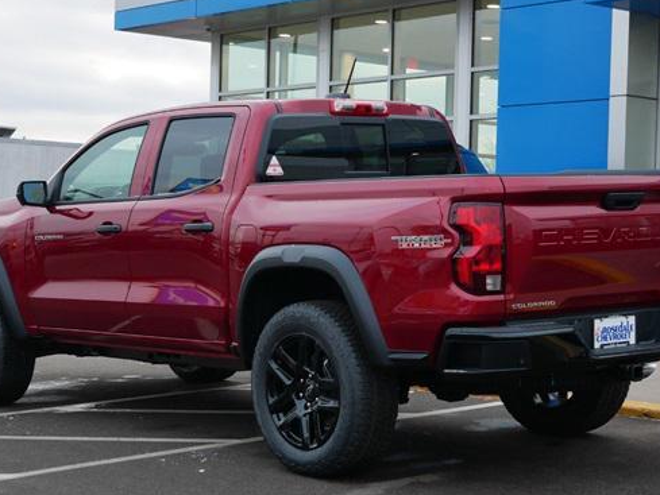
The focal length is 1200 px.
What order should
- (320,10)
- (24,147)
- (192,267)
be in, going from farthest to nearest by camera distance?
(24,147) → (320,10) → (192,267)

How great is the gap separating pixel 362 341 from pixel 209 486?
3.45 ft

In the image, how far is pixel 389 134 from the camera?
718 centimetres

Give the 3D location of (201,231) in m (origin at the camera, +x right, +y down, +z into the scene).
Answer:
(-0.70, -0.09, 6.59)

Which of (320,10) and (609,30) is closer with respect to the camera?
(609,30)

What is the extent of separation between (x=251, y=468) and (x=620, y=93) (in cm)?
970

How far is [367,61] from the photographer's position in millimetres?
20020

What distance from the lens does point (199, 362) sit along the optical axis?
6924mm

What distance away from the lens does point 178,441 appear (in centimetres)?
707

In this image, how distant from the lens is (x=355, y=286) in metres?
5.66

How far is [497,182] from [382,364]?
1.00 m

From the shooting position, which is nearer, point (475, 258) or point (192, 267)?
point (475, 258)

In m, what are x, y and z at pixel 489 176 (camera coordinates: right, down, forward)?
(0.71, -0.32, 5.38)

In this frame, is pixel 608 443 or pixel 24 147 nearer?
pixel 608 443

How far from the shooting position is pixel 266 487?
586 centimetres

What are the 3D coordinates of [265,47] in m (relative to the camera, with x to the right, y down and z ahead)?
(-1.19, -3.68, 22.14)

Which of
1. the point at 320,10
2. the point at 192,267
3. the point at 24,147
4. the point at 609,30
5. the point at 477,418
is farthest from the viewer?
the point at 24,147

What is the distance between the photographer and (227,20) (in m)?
21.7

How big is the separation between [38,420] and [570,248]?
394 centimetres

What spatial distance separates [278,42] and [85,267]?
1497 centimetres

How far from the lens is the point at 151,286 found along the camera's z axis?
274 inches

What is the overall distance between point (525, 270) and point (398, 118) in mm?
2088

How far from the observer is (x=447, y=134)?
24.8ft
